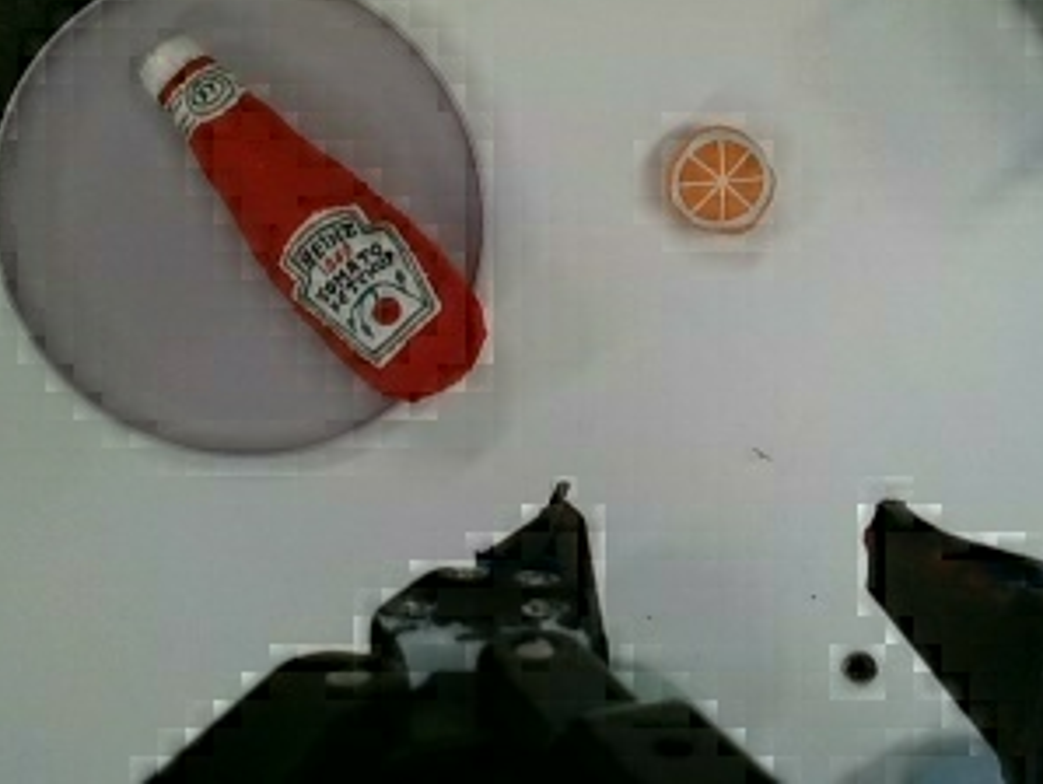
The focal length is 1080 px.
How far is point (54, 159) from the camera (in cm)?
52.2
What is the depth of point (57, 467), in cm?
53.6
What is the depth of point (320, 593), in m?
0.546
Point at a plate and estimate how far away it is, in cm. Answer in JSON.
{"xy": [113, 292], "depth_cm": 52.4}
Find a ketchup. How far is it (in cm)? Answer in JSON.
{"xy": [320, 250], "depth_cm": 48.0}
